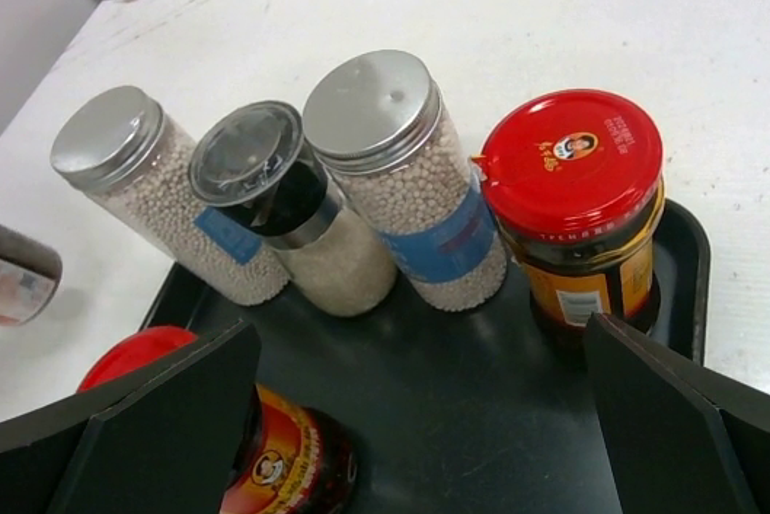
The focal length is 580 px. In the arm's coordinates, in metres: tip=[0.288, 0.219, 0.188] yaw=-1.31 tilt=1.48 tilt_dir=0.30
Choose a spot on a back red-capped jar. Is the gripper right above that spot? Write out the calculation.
Back red-capped jar: pixel (575, 194)
Where the gripper would land: (538, 477)
Offset right in the image ~ 0.044 m
Offset up in the image ~ 0.059 m
Image right, in the arm's axes = (cos(yaw), sin(yaw)) = (cos(-1.31), sin(-1.31)) = (0.258, -0.966)
Image up, in the arm's axes = (-sin(yaw), cos(yaw)) = (0.966, 0.258)
Move = offset right * image right + offset up * image up = 0.044 * (0.258, -0.966) + 0.059 * (0.966, 0.258) = (0.068, -0.027) m
New position = tip + move = (0.288, 0.219) + (0.068, -0.027) = (0.356, 0.192) m
Distance to move = sqrt(0.068**2 + (-0.027)**2) = 0.073 m
Lined up (within 0.02 m)? 0.073 >= 0.02, so no
